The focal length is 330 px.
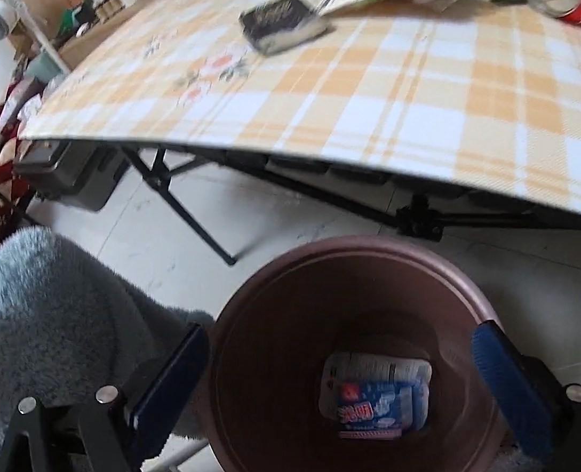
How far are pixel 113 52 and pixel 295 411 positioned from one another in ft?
1.88

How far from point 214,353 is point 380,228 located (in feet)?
1.57

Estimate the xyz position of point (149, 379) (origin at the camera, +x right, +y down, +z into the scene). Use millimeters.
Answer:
(-39, 38, 77)

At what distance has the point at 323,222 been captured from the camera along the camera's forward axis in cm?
71.9

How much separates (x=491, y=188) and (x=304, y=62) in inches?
5.37

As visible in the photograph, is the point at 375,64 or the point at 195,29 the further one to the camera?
the point at 195,29

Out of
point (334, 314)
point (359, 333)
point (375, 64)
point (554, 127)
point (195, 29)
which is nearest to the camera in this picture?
point (554, 127)

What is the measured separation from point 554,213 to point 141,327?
1.181 feet

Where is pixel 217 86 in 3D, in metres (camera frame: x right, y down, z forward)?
(-0.052, -0.099, 0.202)

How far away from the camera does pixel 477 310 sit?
0.741 feet

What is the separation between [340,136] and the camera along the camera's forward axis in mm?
141

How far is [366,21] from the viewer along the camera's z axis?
0.634ft

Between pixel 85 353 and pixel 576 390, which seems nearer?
pixel 576 390

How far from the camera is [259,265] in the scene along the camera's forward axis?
720 millimetres

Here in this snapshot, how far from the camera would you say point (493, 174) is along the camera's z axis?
0.353ft

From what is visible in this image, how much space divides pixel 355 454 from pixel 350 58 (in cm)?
43.1

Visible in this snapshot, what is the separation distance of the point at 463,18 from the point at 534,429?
0.24 metres

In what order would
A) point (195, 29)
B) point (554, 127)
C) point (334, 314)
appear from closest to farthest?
point (554, 127) → point (195, 29) → point (334, 314)

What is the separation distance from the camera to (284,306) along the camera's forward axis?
33.8 centimetres

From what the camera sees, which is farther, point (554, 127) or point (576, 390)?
point (554, 127)

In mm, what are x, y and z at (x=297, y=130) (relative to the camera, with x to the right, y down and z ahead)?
(2, -50, 152)

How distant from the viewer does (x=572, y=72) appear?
11.8cm

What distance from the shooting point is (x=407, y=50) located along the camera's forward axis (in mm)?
161
